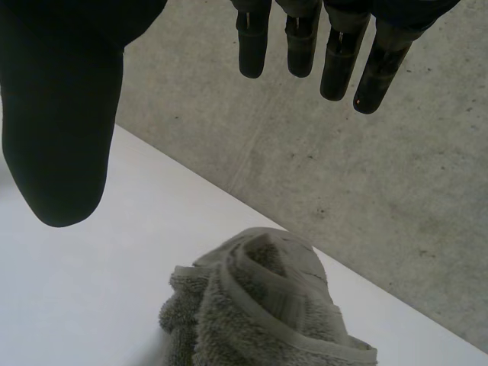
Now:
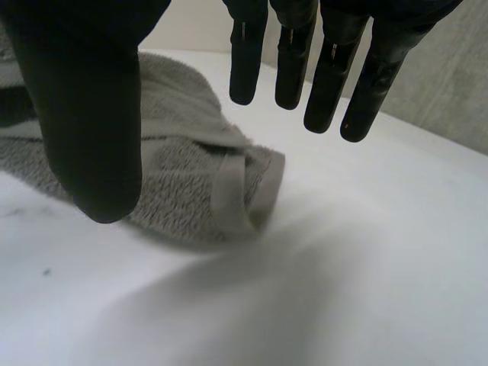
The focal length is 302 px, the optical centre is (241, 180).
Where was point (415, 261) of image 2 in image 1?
[123, 350]
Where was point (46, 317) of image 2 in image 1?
out of view
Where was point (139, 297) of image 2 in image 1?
out of view
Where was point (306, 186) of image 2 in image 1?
[46, 274]
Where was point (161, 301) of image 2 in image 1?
out of view
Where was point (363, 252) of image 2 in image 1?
[66, 350]
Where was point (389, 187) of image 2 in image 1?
[149, 265]
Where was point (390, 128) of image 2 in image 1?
[196, 195]
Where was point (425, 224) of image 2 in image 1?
[162, 305]
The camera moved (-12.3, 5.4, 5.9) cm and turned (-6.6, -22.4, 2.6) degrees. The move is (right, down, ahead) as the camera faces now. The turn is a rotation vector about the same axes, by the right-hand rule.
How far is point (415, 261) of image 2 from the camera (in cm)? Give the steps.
Same point in image 1: (123, 350)
Lens distortion: small
With the camera's turn undone = (123, 350) rotated by (6.6, 22.4, -2.6) degrees = (255, 300)
Shift in x = 255 − 415 = -160 px
Pixels from centre = 255 − 241 = 14 px
Depth = (focal length × move right − pixels from centre × move ahead) / shift = (302 × (-12.3) − 14 × 5.9) / (-160) = (-3714.6 − 82.6) / (-160) = -3797.2 / (-160) = 23.7 cm
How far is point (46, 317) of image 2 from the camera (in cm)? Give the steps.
Same point in image 1: out of view, so can't triangulate
Depth by eye ≈ 13.7 cm
